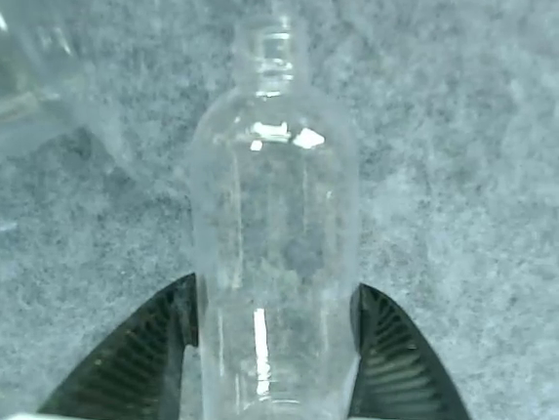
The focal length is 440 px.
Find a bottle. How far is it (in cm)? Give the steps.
Position in the image: (274, 174)
Opposite edges: (194, 232), (357, 229)
Apparent span = sqrt((357 - 194)^2 + (232 - 229)^2) = 163 px
True span: about 4.7 cm
Distance = focal length * true span / apparent span = 440 * 4.7 / 163 = 12.7 cm
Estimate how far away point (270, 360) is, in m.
0.130
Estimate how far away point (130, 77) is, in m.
0.122
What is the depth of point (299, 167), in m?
0.119
